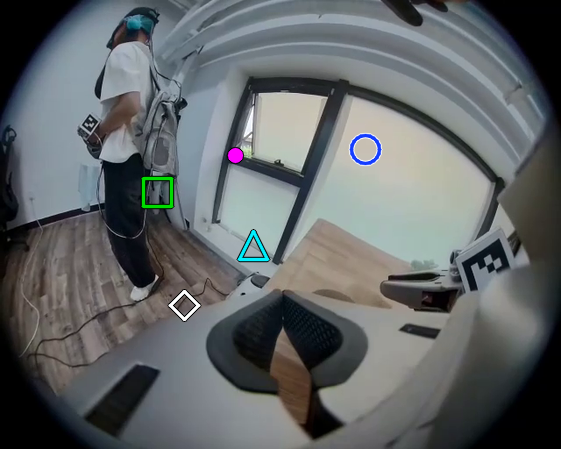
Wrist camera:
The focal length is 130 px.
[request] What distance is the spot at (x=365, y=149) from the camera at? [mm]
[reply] 812 millimetres
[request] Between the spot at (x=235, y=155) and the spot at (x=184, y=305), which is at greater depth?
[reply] The spot at (x=235, y=155)
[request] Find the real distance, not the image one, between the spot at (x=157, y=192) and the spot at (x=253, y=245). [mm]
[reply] 1352 millimetres
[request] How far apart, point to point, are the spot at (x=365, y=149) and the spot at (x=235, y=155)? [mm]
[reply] 1152 millimetres
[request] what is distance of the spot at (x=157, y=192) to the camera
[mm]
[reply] 1237 millimetres
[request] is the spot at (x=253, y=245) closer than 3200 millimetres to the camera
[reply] Yes
